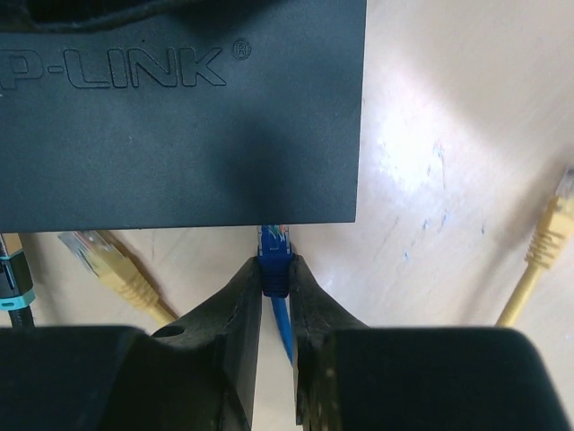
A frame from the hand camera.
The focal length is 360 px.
Q1. Depth ordering question: the spot at [405, 344] in front of the spot at [160, 208] relative to the camera? Reply YES or NO.
A1. YES

Q2. Depth order question: does the spot at [79, 221] come after the spot at [148, 241] going away from the camera? Reply YES or NO.
A2. NO

Q3. Give the 3D distance separating the spot at [148, 241] and the spot at [552, 20]. In meters, please. Leave out the unit.
A3. 0.170

Q4. I need to know if the spot at [414, 114] is closer than 0.21 meters to the camera. Reply YES or NO.
A4. YES

Q5. How far does the camera sit from the spot at [552, 20], in meters? Leave out the unit.
A5. 0.123

Q6. Find the depth of the spot at [53, 225]. In meters, please. Leave out the unit.
A6. 0.116

